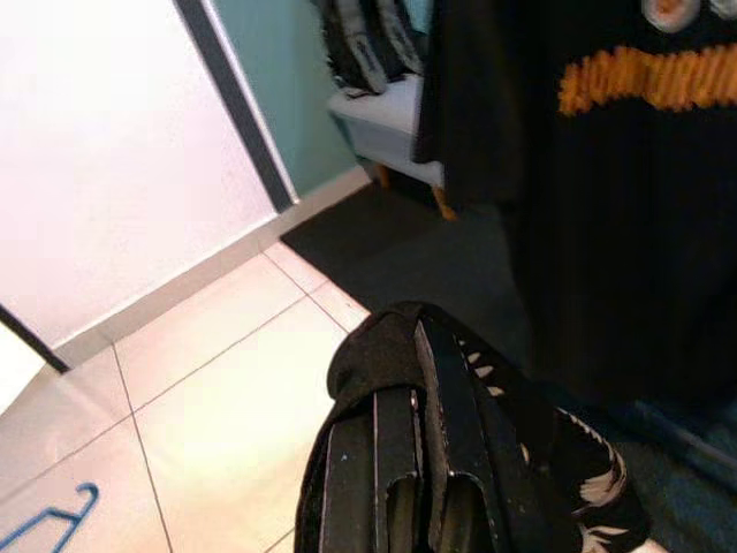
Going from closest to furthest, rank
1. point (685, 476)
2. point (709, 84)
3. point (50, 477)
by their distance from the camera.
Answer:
1. point (709, 84)
2. point (685, 476)
3. point (50, 477)

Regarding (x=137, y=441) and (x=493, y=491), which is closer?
(x=493, y=491)

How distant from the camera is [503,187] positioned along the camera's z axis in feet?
1.451

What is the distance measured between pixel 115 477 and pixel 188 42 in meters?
1.020

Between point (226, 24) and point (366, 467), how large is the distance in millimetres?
1325

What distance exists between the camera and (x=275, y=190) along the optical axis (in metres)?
1.449

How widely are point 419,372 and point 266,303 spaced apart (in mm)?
1219

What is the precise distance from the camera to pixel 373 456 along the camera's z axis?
7.1 centimetres

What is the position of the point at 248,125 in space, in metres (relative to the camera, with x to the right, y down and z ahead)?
(-0.340, -0.405, 1.313)

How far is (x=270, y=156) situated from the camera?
1.392 metres

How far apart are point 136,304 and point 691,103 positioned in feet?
4.535

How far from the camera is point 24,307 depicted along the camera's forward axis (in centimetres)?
121.0

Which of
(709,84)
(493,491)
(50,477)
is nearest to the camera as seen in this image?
(493,491)

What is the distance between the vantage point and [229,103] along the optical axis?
1.262 meters

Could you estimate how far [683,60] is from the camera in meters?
0.347

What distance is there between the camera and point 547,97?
397 mm

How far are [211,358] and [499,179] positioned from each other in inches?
37.36

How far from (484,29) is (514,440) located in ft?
1.224

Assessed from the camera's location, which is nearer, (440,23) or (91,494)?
(440,23)

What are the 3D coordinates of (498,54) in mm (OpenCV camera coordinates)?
(105, -173, 378)

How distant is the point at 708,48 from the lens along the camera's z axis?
338 millimetres

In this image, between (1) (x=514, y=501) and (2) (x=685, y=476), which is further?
(2) (x=685, y=476)

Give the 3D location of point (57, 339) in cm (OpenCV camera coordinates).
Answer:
(-86.2, 19.5, 128.4)
